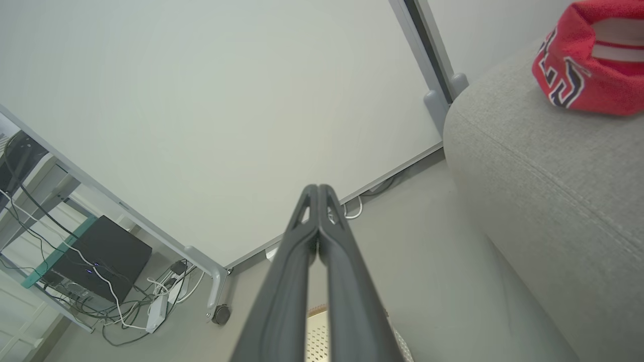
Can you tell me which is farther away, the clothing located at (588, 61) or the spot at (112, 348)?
The spot at (112, 348)
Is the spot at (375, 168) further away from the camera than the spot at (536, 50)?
Yep
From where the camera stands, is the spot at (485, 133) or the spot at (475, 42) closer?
The spot at (485, 133)
